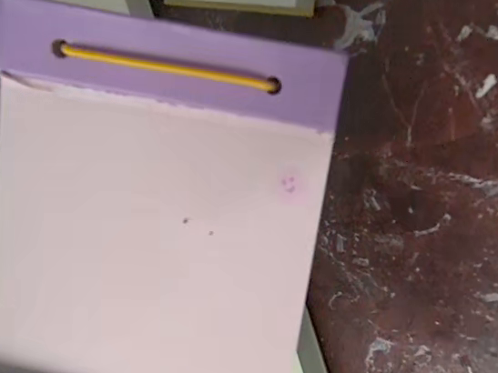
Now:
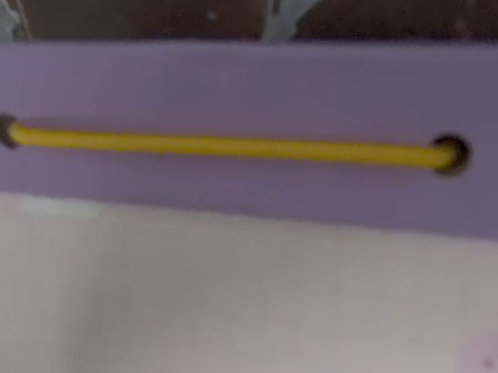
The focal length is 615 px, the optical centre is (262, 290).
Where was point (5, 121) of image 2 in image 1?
moved
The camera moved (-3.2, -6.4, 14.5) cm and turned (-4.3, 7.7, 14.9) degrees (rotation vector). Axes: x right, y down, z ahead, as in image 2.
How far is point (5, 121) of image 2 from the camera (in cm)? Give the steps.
Same point in image 1: it moved, so can't triangulate
Depth ≈ 8.1 cm
